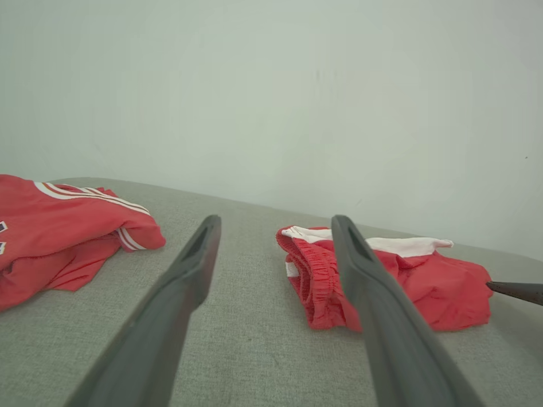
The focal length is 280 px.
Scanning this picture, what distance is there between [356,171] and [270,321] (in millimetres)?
445

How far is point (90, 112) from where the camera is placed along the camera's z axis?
0.51 m

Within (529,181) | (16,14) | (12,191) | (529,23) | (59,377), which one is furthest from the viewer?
(529,181)

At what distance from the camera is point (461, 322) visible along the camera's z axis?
0.29m

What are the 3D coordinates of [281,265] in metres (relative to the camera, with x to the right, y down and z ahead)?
(0.011, 0.070, 0.322)

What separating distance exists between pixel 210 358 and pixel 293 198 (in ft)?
1.45

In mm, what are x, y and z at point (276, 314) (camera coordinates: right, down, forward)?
(4, 102, 259)

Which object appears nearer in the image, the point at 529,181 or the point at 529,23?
the point at 529,23

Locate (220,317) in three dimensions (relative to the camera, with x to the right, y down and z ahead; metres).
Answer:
(-0.044, 0.099, 0.243)

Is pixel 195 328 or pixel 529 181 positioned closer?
pixel 195 328

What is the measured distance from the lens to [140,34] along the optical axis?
46.7 cm

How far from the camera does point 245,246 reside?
1.120ft

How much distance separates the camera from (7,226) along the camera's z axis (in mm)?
233

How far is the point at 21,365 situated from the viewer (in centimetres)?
17.9

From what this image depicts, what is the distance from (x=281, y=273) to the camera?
309 mm

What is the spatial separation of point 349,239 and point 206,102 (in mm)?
500

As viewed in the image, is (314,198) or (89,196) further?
(314,198)

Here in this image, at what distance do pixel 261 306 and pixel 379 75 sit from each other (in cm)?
49.3

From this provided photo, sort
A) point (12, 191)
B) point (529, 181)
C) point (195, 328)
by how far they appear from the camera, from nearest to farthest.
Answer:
1. point (195, 328)
2. point (12, 191)
3. point (529, 181)

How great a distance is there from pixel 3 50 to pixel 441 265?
75.0cm

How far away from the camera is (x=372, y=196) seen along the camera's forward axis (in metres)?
0.64

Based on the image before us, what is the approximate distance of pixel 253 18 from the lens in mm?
476
